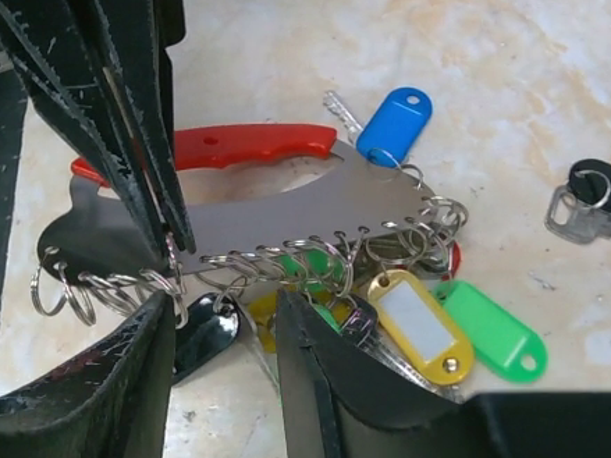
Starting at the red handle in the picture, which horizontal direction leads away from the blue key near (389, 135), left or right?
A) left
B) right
A
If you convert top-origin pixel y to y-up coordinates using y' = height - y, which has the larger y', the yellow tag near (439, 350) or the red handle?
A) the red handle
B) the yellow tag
A
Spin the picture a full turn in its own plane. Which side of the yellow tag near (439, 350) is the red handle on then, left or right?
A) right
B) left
B
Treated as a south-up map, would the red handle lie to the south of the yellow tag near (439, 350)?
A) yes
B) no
A
